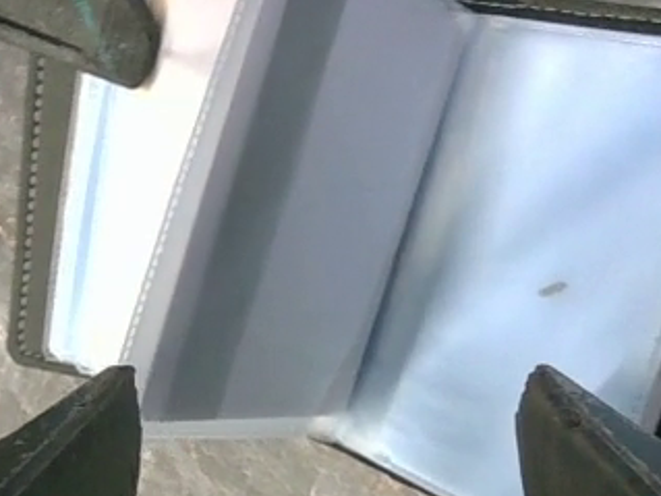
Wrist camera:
Prompt: camera to point 156,457 distance pls
Answer in millimeters. Leave out the unit.
Response: 232

Prompt: camera to point 643,79 distance pls
Answer in millimeters. Leave out the unit.
Response: 162

Prompt: camera to point 396,264 distance pls
Answer in millimeters. Leave out the unit.
Response: 195

Prompt: camera to point 108,295 distance pls
Answer in millimeters. Leave out the unit.
Response: 194

Prompt: camera to point 150,364 distance pls
Answer in millimeters. Leave out the unit.
Response: 159

Prompt: camera to point 626,274 distance pls
Answer in millimeters. Leave out the unit.
Response: 164

Prompt: What's the depth of point 268,297 in this frame? Answer in millimeters. Leave out the unit.
Response: 176

Prompt: What is the direct line distance between point 150,364 and point 626,274? Answer in millimeters. Leave out the unit.
Response: 88

